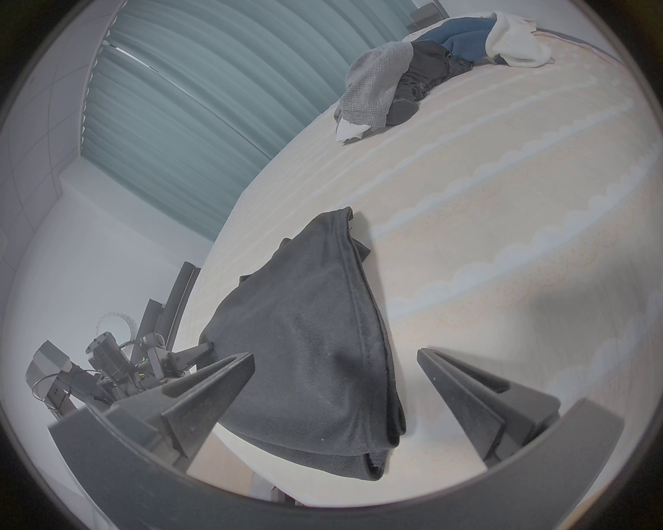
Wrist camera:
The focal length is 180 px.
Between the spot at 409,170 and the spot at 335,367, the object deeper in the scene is the spot at 409,170.
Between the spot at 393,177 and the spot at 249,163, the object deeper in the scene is the spot at 249,163.
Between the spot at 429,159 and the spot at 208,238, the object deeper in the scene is the spot at 208,238.
